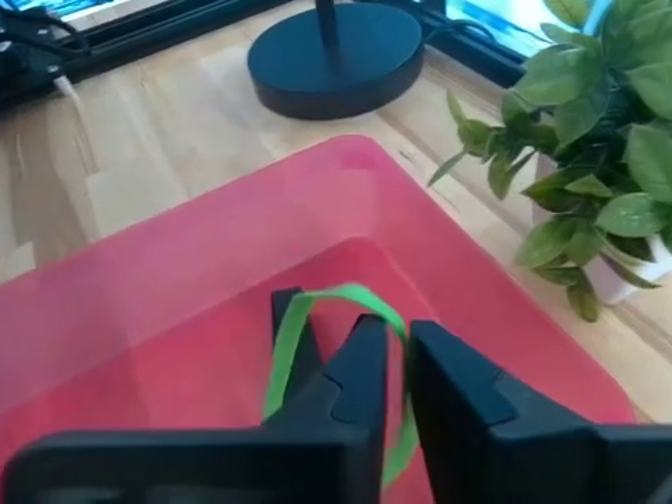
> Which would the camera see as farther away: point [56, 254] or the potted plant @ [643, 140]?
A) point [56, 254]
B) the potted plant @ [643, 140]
A) point [56, 254]
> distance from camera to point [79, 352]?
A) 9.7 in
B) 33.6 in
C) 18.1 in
A) 9.7 in
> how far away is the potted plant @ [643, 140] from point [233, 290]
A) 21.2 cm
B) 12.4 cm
A) 21.2 cm
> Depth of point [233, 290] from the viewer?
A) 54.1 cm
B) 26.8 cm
B) 26.8 cm
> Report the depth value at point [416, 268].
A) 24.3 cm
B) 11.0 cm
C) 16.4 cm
A) 24.3 cm
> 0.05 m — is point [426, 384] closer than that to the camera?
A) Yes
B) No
B) No
